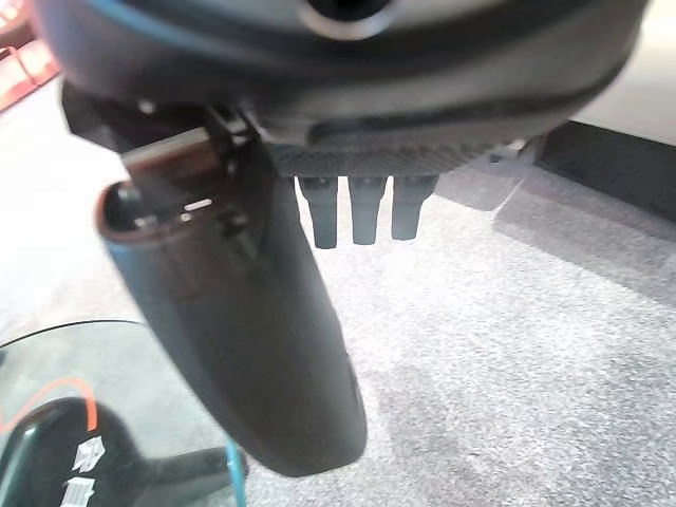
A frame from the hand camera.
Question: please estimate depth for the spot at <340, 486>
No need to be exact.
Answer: 518 millimeters

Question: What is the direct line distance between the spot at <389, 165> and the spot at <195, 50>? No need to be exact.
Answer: 43 millimeters

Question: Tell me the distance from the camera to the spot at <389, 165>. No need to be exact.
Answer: 73 millimeters

